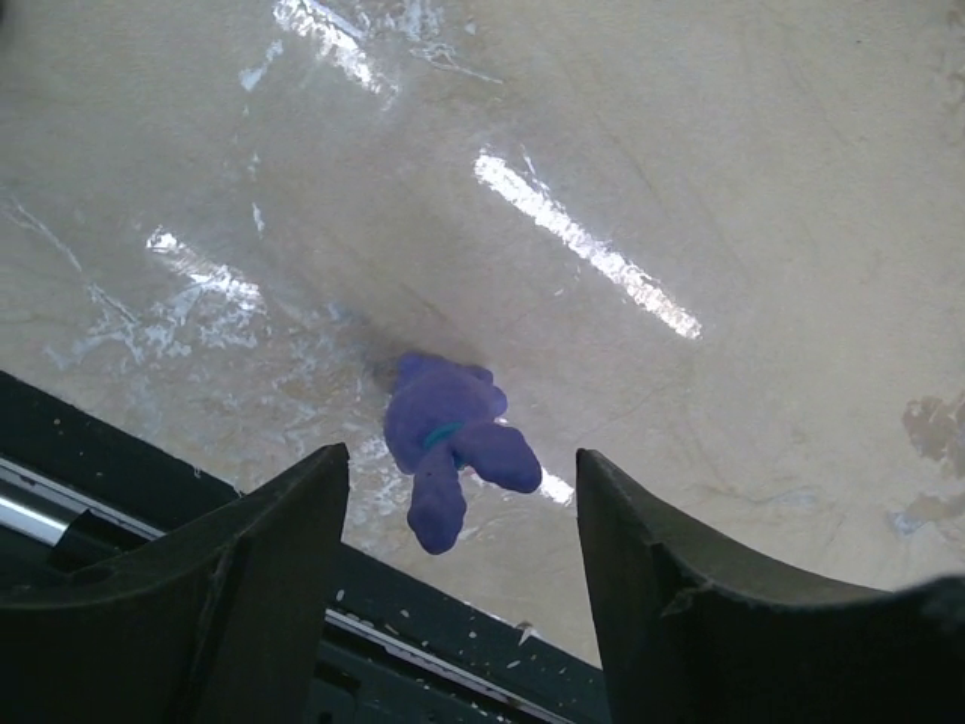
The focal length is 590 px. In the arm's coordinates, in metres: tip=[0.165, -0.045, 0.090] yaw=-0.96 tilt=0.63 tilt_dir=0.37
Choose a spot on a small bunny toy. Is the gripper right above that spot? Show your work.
Small bunny toy: pixel (448, 453)
Going straight down, the gripper lands at: (458, 462)
Gap right in the image ≈ -0.002 m
Gap up in the image ≈ 0.002 m
Image right, in the arm's axes = (cos(yaw), sin(yaw)) = (cos(-0.96), sin(-0.96)) = (0.574, -0.819)
Image up, in the arm's axes = (-sin(yaw), cos(yaw)) = (0.819, 0.574)
Move = gap right * image right + gap up * image up = -0.002 * (0.574, -0.819) + 0.002 * (0.819, 0.574) = (0.000, 0.003) m
Target = tip + move = (0.165, -0.045) + (0.000, 0.003) = (0.165, -0.042) m
Length of the move = sqrt(0.000^2 + 0.003^2) = 0.003 m
Lined up (within 0.02 m)? 0.003 < 0.02, so yes
